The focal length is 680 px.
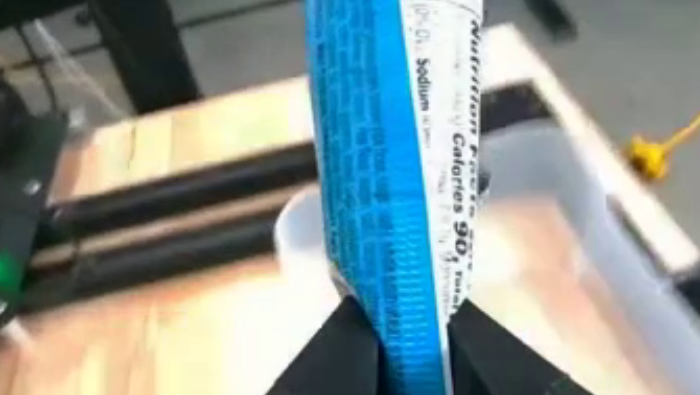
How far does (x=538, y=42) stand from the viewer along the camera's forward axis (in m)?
2.100

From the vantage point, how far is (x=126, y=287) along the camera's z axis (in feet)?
1.256

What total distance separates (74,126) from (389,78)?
474 mm

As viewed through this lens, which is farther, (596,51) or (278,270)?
(596,51)

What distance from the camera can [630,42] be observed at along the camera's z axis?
2008mm

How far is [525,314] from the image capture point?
0.324 meters

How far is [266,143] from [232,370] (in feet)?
0.619

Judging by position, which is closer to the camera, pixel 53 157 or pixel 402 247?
pixel 402 247

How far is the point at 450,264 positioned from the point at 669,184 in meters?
1.619

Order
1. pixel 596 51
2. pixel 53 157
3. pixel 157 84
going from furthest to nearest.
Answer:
pixel 596 51 > pixel 157 84 > pixel 53 157

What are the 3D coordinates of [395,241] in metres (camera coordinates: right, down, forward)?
(0.006, 0.006, 0.089)

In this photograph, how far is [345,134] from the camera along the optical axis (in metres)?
0.092

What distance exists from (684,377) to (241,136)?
12.69 inches

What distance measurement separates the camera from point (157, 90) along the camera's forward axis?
2.569 ft

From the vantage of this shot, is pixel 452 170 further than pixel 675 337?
No

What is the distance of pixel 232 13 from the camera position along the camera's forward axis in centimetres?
258.7

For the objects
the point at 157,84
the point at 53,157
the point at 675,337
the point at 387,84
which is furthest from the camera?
the point at 157,84

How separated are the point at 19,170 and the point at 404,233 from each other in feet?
1.429

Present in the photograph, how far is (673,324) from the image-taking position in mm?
273

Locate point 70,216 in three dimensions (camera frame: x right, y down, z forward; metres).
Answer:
(-0.174, 0.012, 0.416)

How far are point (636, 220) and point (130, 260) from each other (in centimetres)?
26.6

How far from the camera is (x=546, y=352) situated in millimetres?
306

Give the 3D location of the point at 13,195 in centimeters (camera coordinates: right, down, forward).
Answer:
(-21.7, -0.1, 42.9)
